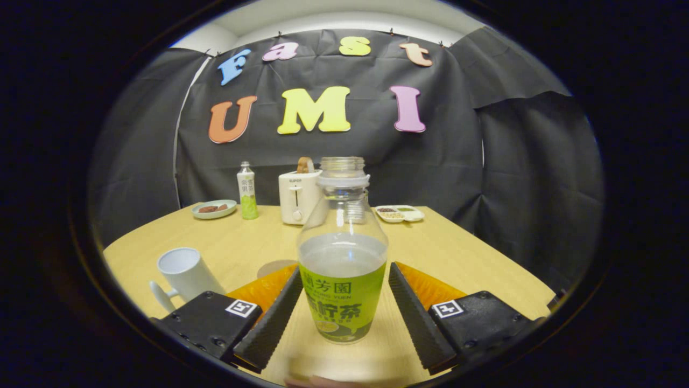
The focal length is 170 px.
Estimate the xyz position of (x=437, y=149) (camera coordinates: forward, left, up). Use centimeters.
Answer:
(75.4, -44.2, 27.5)

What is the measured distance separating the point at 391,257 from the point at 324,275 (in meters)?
0.265

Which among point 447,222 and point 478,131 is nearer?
point 447,222

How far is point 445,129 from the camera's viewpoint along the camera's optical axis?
73.2 centimetres

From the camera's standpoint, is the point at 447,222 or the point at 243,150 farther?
the point at 243,150

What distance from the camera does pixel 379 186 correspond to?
2.570ft

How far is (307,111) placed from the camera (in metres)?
0.700

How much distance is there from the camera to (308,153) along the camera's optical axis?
2.422ft

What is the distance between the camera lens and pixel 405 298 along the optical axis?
96 millimetres

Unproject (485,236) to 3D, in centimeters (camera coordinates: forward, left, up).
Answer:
(73.6, -78.1, -25.3)

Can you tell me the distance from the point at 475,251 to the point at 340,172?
38.9cm

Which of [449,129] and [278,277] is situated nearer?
[278,277]

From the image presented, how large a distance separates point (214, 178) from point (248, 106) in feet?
1.544

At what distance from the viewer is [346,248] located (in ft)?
0.346

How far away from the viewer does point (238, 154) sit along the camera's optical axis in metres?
0.709

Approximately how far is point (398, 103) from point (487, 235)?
0.946 metres

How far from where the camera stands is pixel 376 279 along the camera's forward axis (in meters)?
0.109
